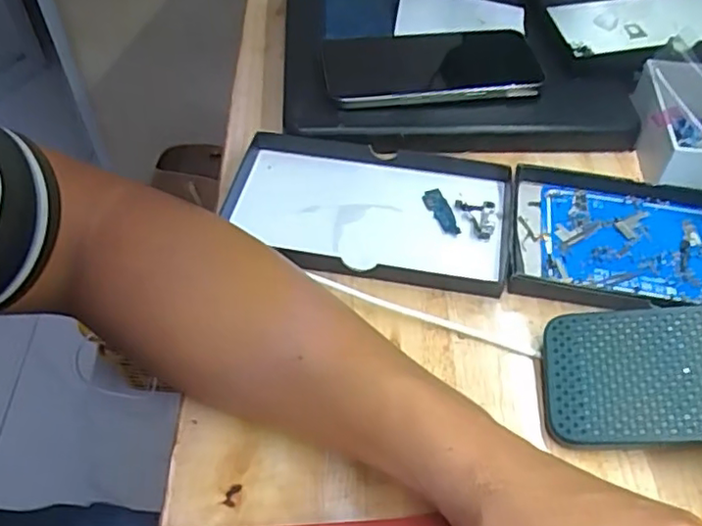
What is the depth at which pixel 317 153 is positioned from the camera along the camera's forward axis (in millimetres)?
449

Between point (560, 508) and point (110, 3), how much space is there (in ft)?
3.521

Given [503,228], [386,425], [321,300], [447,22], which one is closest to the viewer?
[386,425]

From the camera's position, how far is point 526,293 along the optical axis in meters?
0.368

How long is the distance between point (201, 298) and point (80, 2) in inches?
37.44

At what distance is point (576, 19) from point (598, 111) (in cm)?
11.4

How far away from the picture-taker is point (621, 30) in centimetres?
50.4

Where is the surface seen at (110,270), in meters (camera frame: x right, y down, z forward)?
(-0.111, 0.004, 0.303)

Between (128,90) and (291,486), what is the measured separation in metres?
1.013

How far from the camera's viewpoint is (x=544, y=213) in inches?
16.15

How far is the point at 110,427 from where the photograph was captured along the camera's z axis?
3.613ft

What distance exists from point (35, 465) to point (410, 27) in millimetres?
979

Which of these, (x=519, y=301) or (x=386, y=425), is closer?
(x=386, y=425)

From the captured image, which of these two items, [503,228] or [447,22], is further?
[447,22]

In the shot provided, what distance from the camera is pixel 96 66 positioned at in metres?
1.140

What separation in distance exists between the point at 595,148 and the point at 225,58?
73.1 cm

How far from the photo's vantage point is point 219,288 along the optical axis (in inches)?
11.61

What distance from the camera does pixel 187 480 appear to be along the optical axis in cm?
30.1

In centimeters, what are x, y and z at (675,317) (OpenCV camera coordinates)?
(16.7, 2.8, 31.7)

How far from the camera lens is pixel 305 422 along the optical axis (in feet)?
0.947

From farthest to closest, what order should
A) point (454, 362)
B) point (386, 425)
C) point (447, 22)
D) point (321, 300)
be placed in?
1. point (447, 22)
2. point (454, 362)
3. point (321, 300)
4. point (386, 425)

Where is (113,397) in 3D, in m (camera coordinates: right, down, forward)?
(-0.400, 0.228, 1.097)

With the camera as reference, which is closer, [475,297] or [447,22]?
[475,297]
